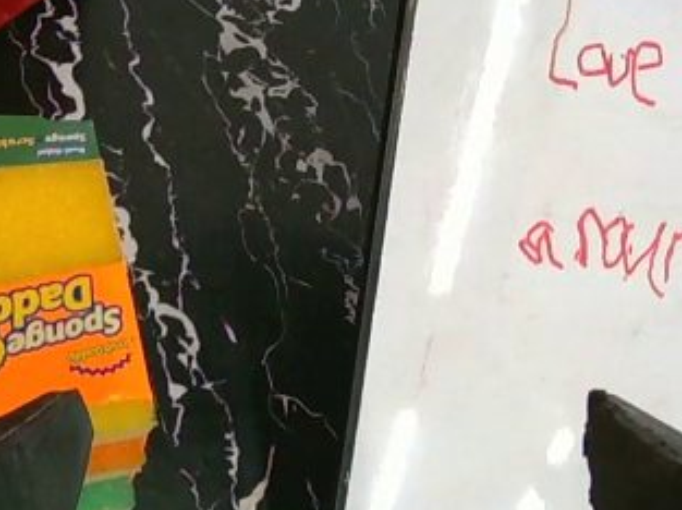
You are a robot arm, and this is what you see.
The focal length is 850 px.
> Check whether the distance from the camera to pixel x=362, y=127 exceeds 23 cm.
Yes
